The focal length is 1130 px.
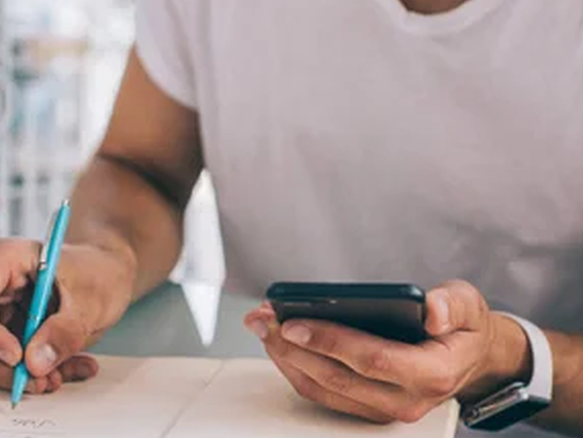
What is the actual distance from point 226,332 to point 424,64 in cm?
36

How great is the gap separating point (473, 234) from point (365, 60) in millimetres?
219

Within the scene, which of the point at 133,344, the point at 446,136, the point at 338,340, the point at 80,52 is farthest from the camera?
the point at 80,52

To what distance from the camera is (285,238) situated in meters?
1.28

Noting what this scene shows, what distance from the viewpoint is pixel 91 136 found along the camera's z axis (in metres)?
3.06

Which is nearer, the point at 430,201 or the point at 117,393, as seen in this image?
the point at 117,393

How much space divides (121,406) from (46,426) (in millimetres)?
61

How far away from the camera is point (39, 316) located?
33.3 inches

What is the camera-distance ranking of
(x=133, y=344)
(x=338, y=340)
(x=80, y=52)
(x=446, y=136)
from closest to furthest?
(x=338, y=340) < (x=133, y=344) < (x=446, y=136) < (x=80, y=52)

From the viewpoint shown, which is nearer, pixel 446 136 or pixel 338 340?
pixel 338 340

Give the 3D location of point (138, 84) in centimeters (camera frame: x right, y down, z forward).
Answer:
(-18, -16, 134)

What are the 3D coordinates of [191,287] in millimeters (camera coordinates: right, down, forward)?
(-106, 72, 1194)

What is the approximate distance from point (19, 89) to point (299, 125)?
1973 millimetres

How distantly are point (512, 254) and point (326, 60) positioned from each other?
11.4 inches

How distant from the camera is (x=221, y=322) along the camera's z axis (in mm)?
1070

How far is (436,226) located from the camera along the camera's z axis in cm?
121

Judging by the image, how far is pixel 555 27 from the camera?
1139mm

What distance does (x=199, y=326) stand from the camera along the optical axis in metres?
1.05

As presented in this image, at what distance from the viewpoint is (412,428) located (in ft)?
2.57

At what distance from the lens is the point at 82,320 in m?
0.90

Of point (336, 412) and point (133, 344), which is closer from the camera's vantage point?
point (336, 412)

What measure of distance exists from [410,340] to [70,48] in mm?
2403

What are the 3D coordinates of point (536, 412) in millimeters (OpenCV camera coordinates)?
(204, 161, 939)
